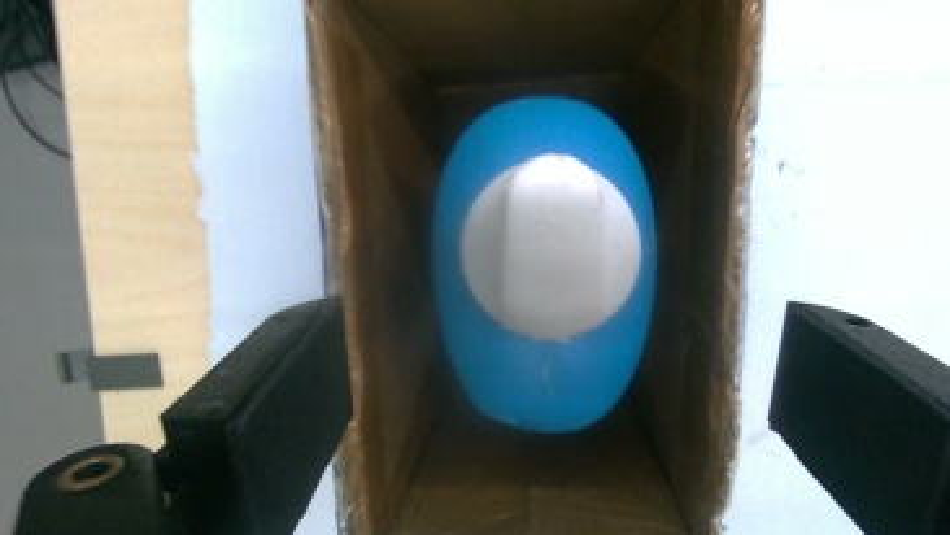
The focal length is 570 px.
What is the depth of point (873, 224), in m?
0.292
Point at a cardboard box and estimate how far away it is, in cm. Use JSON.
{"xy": [471, 494], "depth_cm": 16.7}
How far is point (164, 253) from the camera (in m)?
0.323
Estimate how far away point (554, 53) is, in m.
0.231
